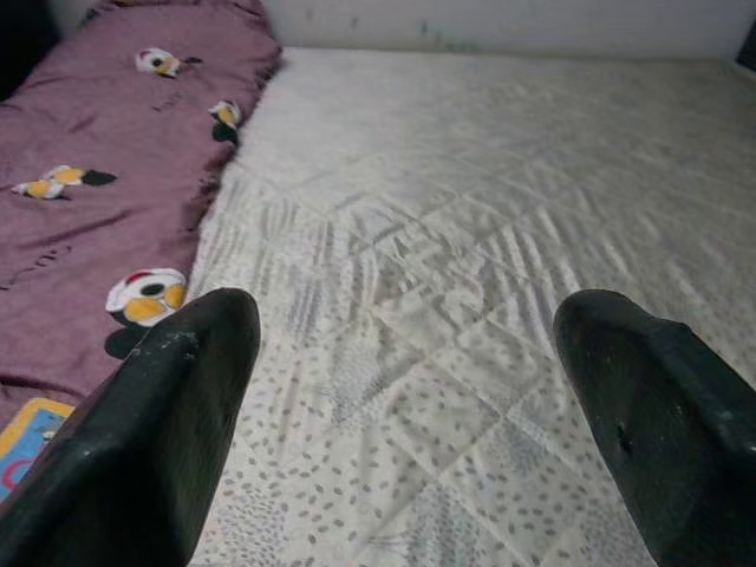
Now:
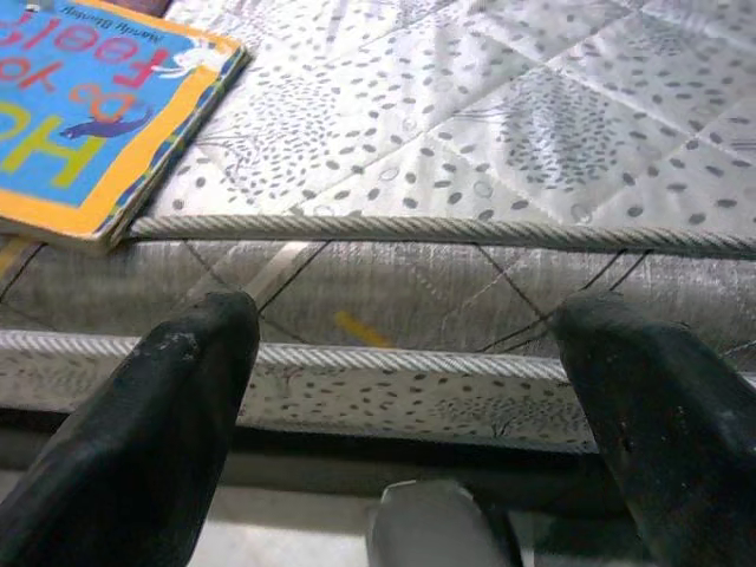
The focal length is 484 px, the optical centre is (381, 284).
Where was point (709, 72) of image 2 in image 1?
[548, 496]
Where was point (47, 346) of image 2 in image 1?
out of view
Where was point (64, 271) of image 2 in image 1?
out of view
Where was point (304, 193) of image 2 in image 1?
out of view
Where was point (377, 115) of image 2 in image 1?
[313, 542]
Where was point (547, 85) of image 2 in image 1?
[438, 507]
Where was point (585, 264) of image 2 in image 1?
out of view
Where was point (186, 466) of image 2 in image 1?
on the gripper
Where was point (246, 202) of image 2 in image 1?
out of view
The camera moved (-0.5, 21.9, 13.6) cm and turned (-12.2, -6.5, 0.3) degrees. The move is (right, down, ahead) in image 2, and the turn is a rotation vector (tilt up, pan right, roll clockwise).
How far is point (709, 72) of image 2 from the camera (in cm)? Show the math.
In image 1: (548, 496)
Lens distortion: small
With the camera's turn undone = (548, 496) rotated by (12.2, 6.5, -0.3) degrees = (599, 388)
Parallax in y = 388 - 72 = 316 px
Pixels from centre = 388 - 284 = 104 px
Depth = (focal length * move down - pixels from centre * move ahead) / parallax = (484 * 21.9 - 104 * 13.6) / 316 = (10599.6 - 1414.4) / 316 = 9185.2 / 316 = 29.1 cm
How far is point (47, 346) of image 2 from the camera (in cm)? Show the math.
In image 1: out of view, so can't triangulate
Estimated depth ~ 27.7 cm
